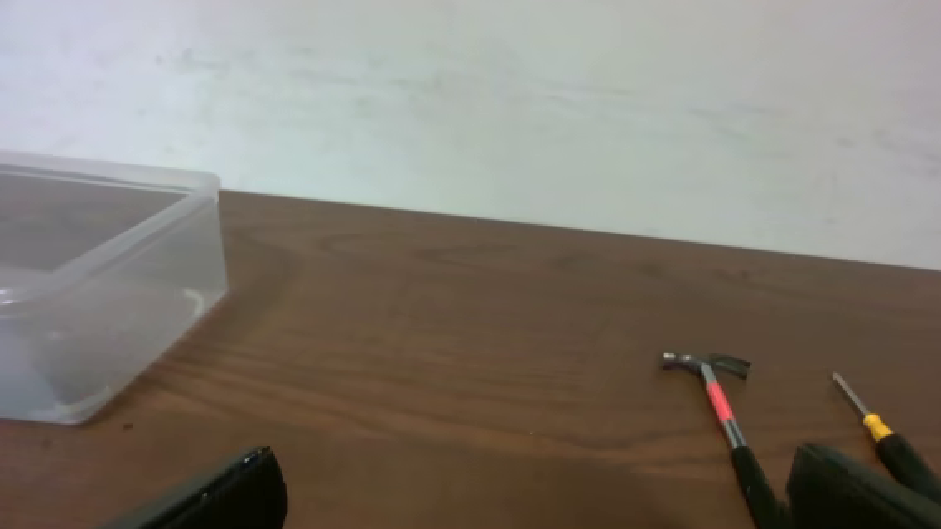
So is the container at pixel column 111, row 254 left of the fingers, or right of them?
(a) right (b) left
b
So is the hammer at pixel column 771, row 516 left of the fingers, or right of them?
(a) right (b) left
a
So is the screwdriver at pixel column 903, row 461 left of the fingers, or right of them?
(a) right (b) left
a
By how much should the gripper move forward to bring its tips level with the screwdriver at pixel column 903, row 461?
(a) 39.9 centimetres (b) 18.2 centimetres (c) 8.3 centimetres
b
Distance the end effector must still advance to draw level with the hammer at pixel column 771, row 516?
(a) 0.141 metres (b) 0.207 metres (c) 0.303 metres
a
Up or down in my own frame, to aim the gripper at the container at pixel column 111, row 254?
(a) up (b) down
b
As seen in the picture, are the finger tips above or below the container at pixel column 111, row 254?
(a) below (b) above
a
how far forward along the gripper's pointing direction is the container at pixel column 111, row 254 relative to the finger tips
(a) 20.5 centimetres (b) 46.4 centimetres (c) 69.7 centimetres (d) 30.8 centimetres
a
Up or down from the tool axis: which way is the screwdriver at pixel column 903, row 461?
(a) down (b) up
a
